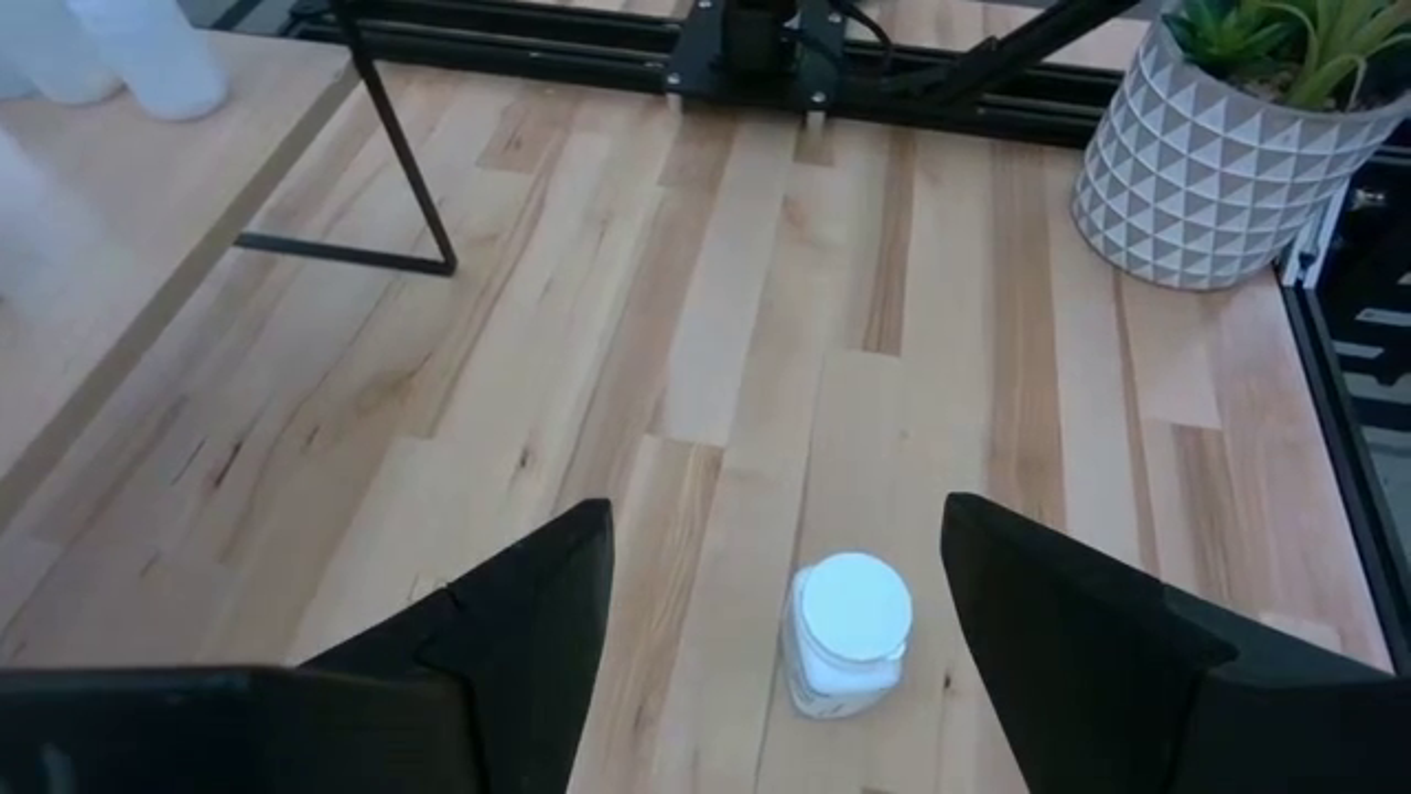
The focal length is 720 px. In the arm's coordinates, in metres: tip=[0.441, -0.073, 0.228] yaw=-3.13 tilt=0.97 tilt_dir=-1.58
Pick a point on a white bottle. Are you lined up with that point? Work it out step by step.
White bottle: pixel (849, 636)
Going straight down, the gripper lands at: (723, 774)
Error right in the image ≈ 0.041 m
Error up in the image ≈ 0.032 m
Image right, in the arm's axes = (cos(yaw), sin(yaw)) = (cos(-3.13), sin(-3.13)) = (-1.000, -0.012)
Image up, in the arm's axes = (-sin(yaw), cos(yaw)) = (0.012, -1.000)
Move = error right × image right + error up × image up = 0.041 × (-1.000, -0.012) + 0.032 × (0.012, -1.000) = (-0.041, -0.032) m
Target = tip + move = (0.441, -0.073) + (-0.041, -0.032) = (0.400, -0.105) m
Length of the move = √((-0.041)² + (-0.032)²) = 0.052 m
Lined up (within 0.02 m)? 0.052 ≥ 0.02, so no
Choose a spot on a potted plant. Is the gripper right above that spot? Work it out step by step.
Potted plant: pixel (1224, 122)
Going straight down, the gripper lands at: (723, 774)
Error right in the image ≈ 0.257 m
Error up in the image ≈ 0.281 m
Image right, in the arm's axes = (cos(yaw), sin(yaw)) = (cos(-3.13), sin(-3.13)) = (-1.000, -0.012)
Image up, in the arm's axes = (-sin(yaw), cos(yaw)) = (0.012, -1.000)
Move = error right × image right + error up × image up = 0.257 × (-1.000, -0.012) + 0.281 × (0.012, -1.000) = (-0.254, -0.284) m
Target = tip + move = (0.441, -0.073) + (-0.254, -0.284) = (0.187, -0.357) m
Length of the move = √((-0.254)² + (-0.284)²) = 0.381 m
Lined up (within 0.02 m)? 0.381 ≥ 0.02, so no
